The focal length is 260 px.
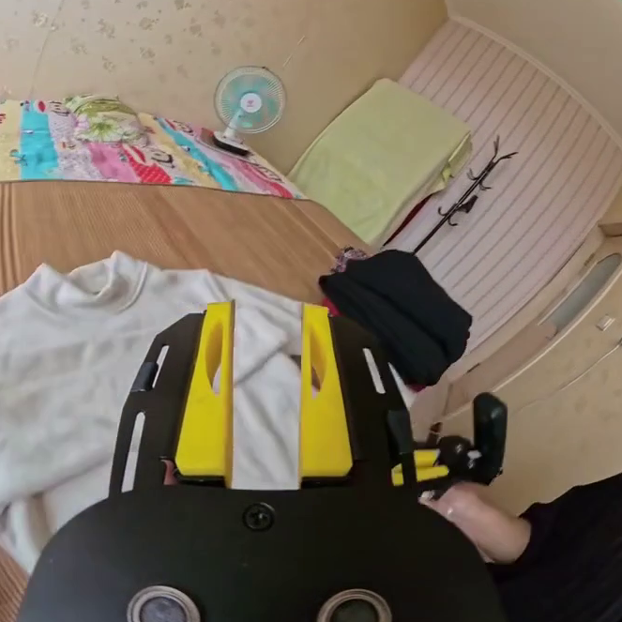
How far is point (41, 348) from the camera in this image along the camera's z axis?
0.173m

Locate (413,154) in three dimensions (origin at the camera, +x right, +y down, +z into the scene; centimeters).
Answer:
(76.8, -110.7, 165.7)

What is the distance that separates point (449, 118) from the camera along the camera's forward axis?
153.5cm

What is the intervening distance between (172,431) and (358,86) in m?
2.370

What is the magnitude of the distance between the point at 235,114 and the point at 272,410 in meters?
1.267

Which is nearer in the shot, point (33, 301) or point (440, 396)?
point (33, 301)

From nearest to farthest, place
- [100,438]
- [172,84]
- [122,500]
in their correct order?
[122,500] → [100,438] → [172,84]

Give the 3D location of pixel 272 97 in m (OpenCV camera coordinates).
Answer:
(-0.138, -0.974, 0.966)

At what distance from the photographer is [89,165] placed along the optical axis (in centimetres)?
42.4

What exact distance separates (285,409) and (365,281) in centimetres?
34.3

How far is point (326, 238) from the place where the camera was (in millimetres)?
926

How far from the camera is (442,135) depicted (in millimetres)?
1573

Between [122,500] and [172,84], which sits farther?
[172,84]

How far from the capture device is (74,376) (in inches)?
7.37

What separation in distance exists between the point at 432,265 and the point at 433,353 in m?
1.851

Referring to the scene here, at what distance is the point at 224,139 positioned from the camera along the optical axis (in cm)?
106.5

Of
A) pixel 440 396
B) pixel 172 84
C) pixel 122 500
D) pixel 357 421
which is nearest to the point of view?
pixel 122 500

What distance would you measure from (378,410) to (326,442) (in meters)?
0.020

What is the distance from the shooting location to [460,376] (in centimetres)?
220.9

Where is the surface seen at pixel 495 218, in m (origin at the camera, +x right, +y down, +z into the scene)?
(1.546, -0.744, 1.842)

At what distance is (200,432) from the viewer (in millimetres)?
65

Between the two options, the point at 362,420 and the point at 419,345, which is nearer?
the point at 362,420

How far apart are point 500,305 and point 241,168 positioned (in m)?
2.221
